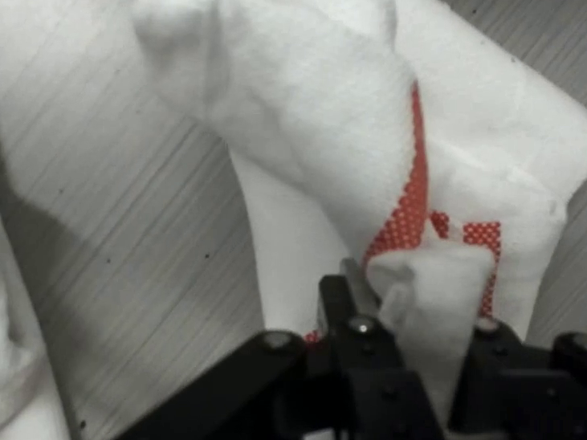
<question>What's the distance from my viewpoint to the spot at <218, 255>? Reply in plain English.</question>
<answer>Close to 19.4 cm.</answer>
<question>What's the distance from my viewpoint to the spot at <564, 265>? Reply in plain English.</question>
<answer>Close to 20.6 cm.</answer>
<question>What's the distance from my viewpoint to the spot at <495, 376>? Reply in plain English.</question>
<answer>Close to 10.6 cm.</answer>
